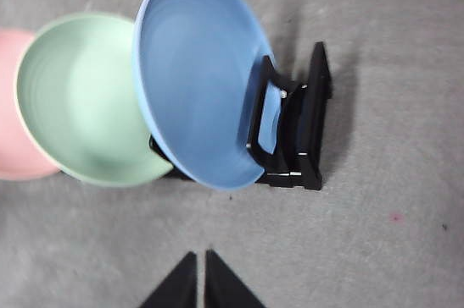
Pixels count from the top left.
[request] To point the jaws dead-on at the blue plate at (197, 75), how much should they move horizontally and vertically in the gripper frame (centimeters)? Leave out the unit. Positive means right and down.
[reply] [-0.2, -2.6]
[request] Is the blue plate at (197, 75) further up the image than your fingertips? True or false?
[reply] True.
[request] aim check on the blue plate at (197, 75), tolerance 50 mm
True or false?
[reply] True.
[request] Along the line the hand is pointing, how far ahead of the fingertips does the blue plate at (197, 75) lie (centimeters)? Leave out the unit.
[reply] 26.9
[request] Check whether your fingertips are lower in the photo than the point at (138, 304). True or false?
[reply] False.
